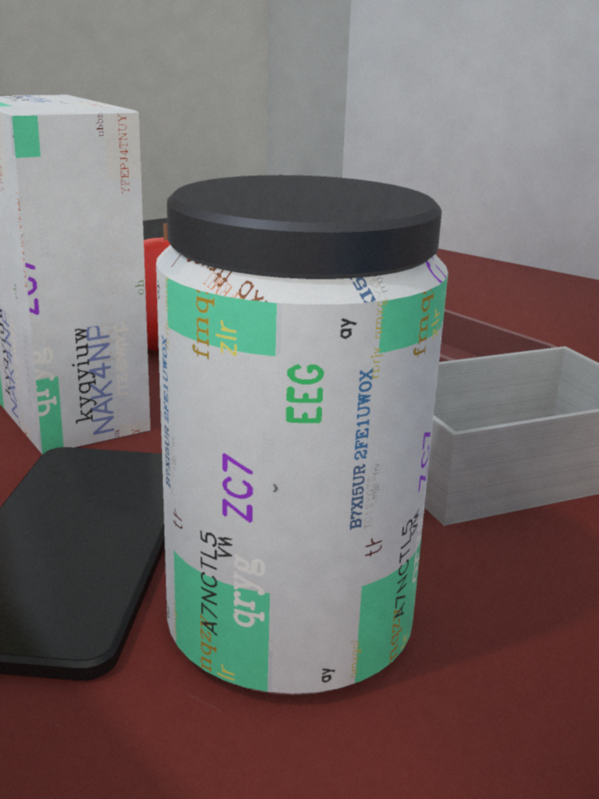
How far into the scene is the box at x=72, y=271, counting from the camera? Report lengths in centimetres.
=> 41.0 centimetres
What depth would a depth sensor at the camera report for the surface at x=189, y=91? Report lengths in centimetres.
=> 392.3 centimetres
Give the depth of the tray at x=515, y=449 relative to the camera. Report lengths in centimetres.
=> 38.6 centimetres
